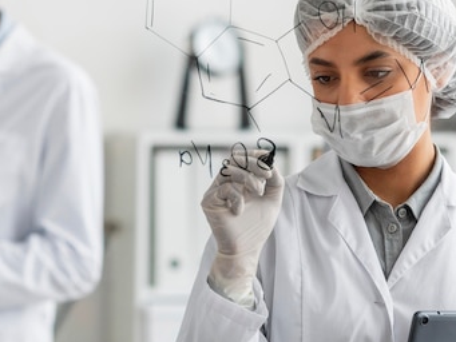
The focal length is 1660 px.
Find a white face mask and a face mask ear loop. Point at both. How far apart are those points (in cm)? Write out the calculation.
White face mask: pixel (371, 130), depth ≈ 194.6 cm
Face mask ear loop: pixel (428, 91), depth ≈ 199.3 cm
Offset across the image ≈ 8.9 cm
Depth offset = 199.3 − 194.6 = 4.7 cm
Straight-line distance = √(offset across the image² + depth offset²) = √(8.9² + 4.7²) = 10.1 cm
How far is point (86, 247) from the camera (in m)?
2.464
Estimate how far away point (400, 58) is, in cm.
195.8
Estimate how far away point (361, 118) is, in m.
1.938
